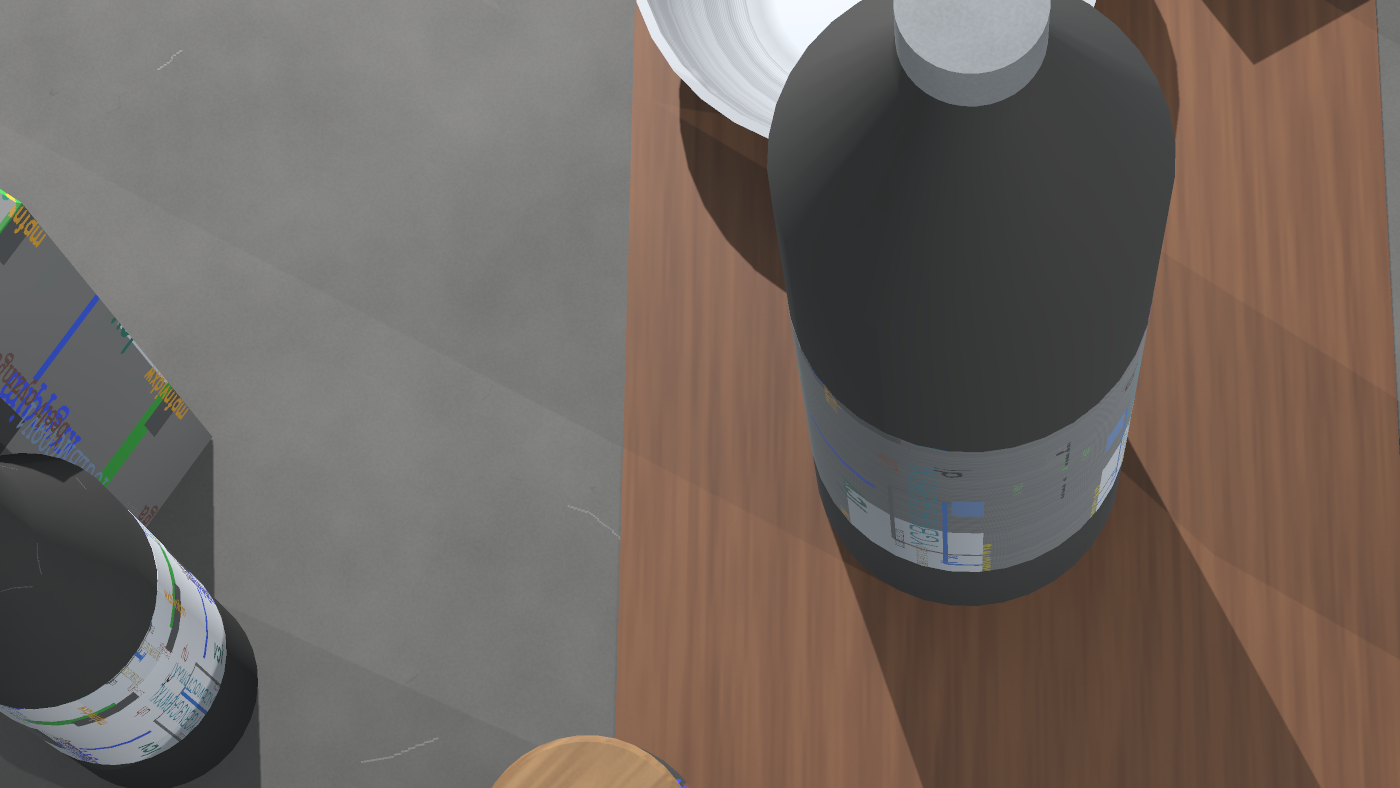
Tell me the distance from the camera to the bottle seen at (970, 280). Give it in centimetres. Return JSON.
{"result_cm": 62.6}
Is it the case that the spot at pixel (882, 384) is closer to the camera than the spot at pixel (685, 0)? Return JSON.
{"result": true}
Quick one: depth of the spot at pixel (76, 513)? Give it in centimetres. Return JSON.
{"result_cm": 72.4}
Estimate, in the real 3D scene, the distance from the spot at pixel (882, 384) to the bottle seen at (970, 280). Give it in centimetres. Return JSON.
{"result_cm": 6.0}
Next, the distance between the spot at pixel (803, 49) and the spot at pixel (1220, 665). Give it in centimetres. Return JSON.
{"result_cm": 22.3}
